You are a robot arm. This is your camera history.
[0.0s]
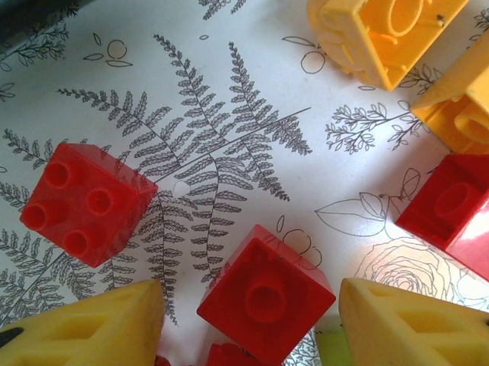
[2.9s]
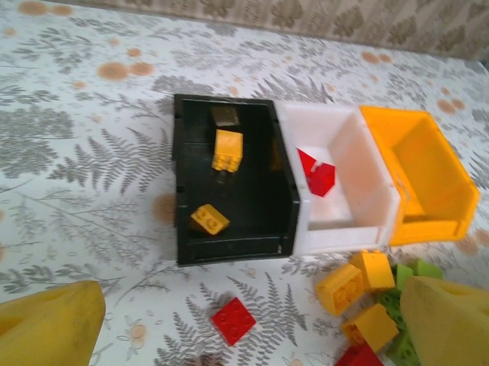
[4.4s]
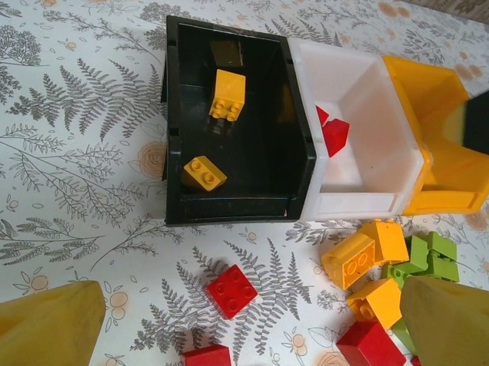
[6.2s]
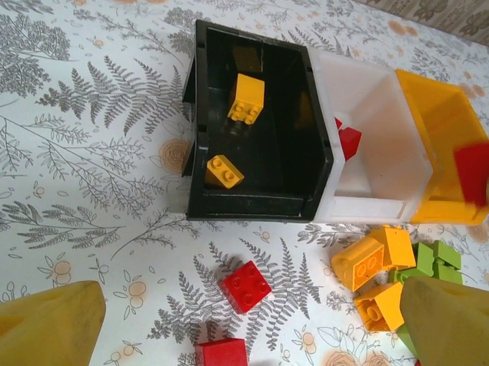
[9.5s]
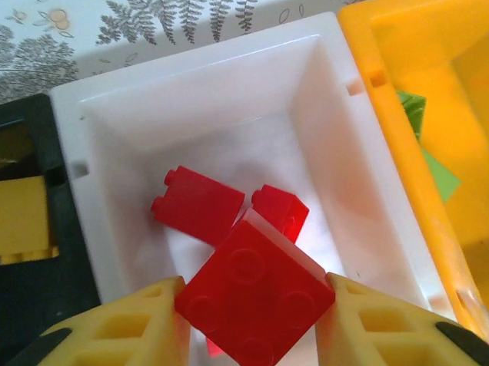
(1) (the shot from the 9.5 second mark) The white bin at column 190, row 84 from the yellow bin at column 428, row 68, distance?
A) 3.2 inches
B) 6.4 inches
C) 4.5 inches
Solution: B)
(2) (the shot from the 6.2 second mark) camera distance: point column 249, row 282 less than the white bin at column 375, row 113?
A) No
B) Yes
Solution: B)
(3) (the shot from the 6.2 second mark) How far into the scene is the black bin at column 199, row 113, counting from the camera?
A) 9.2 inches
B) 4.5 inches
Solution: A)
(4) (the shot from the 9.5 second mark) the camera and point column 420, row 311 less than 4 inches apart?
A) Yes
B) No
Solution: A)
